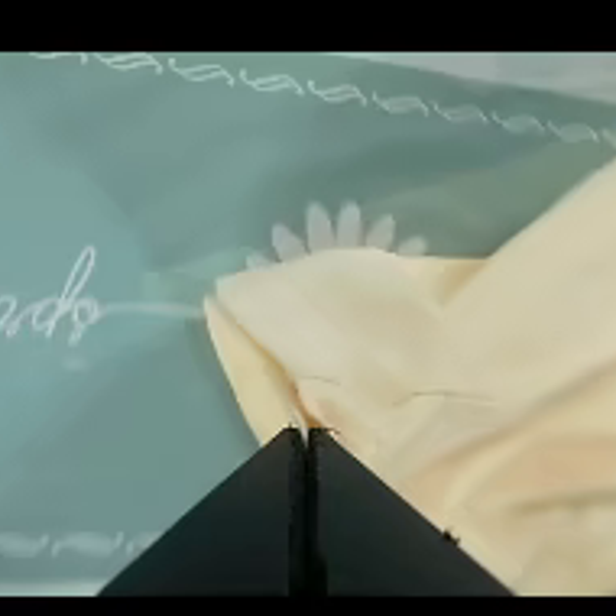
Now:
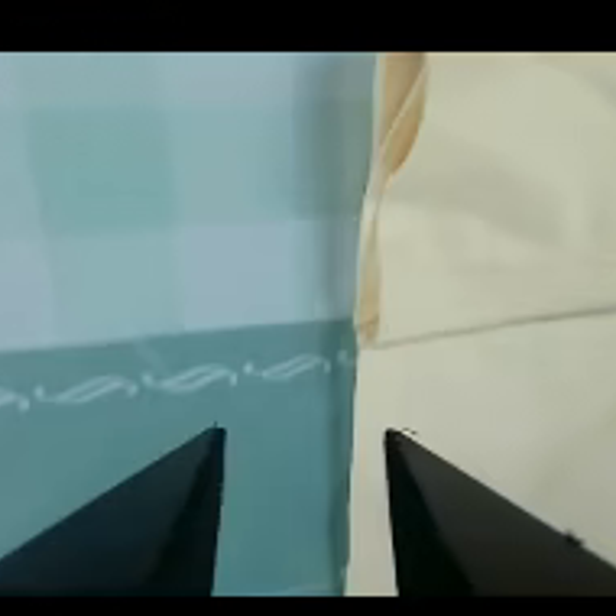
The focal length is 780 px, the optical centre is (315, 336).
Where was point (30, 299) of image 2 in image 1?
out of view
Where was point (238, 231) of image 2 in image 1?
out of view
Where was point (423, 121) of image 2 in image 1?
out of view
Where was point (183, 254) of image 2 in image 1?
out of view
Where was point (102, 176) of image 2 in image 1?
out of view
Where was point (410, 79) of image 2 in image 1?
out of view
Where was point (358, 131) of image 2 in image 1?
out of view
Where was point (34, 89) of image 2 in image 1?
out of view
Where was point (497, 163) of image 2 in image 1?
out of view
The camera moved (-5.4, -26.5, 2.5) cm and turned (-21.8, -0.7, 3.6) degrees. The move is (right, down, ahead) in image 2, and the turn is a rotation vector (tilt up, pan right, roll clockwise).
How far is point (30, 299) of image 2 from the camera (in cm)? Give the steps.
Match in image 1: out of view, so can't triangulate
Depth ≈ 23.7 cm
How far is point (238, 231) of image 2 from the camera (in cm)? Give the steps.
Match in image 1: out of view, so can't triangulate
Depth ≈ 24.6 cm
